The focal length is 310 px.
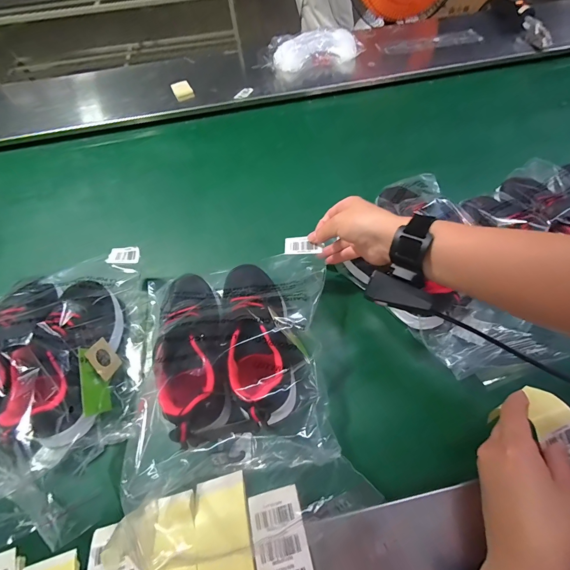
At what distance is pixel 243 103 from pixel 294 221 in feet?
1.106

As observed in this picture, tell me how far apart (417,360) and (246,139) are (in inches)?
20.35

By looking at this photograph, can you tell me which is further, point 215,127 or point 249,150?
point 215,127

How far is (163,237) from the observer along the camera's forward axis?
52.9 cm

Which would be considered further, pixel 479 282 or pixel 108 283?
pixel 108 283

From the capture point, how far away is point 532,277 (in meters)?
0.240

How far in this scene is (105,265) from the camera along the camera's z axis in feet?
1.460

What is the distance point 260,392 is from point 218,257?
0.264m

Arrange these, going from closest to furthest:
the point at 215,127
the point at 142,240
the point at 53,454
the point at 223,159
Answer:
the point at 53,454, the point at 142,240, the point at 223,159, the point at 215,127

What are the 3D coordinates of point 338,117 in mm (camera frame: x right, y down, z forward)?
(119, -366, 684)

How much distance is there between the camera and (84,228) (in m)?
0.554

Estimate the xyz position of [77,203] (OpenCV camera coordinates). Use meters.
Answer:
(-0.382, -0.149, 0.590)

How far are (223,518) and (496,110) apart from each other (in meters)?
0.889

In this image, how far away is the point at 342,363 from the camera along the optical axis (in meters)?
0.398

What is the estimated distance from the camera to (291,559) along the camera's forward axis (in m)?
0.276

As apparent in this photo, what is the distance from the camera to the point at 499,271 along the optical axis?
0.840 feet

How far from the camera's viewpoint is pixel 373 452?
345 mm

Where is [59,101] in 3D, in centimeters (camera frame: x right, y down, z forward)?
(-117.0, -94.8, 168.7)

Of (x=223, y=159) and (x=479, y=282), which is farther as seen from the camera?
(x=223, y=159)

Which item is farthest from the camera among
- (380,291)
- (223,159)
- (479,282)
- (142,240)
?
(223,159)

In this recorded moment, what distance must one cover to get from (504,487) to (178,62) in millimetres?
999

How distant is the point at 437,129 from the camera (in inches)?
24.07

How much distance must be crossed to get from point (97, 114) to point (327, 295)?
83.26 inches
